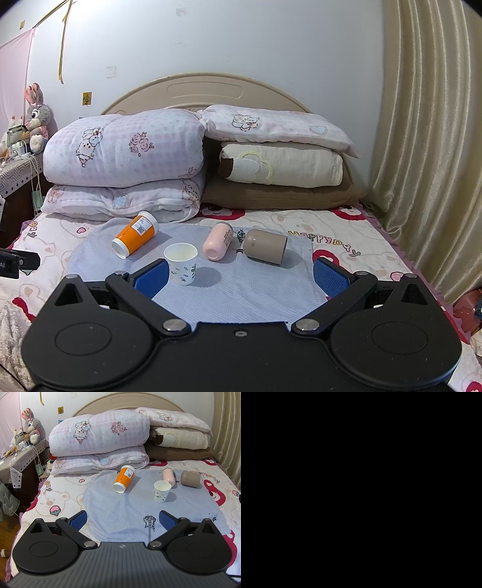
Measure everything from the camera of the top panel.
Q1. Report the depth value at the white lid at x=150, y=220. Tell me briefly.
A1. Somewhere near 0.61 m.

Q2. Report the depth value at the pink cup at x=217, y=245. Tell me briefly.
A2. Somewhere near 0.56 m.

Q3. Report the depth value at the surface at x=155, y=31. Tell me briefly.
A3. Somewhere near 0.93 m.

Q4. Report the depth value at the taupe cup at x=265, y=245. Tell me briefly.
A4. Somewhere near 0.55 m.

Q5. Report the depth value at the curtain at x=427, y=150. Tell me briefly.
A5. Somewhere near 0.81 m.

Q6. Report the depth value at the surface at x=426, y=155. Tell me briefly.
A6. Somewhere near 0.82 m.

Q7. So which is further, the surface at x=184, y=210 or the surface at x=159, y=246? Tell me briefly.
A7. The surface at x=184, y=210.

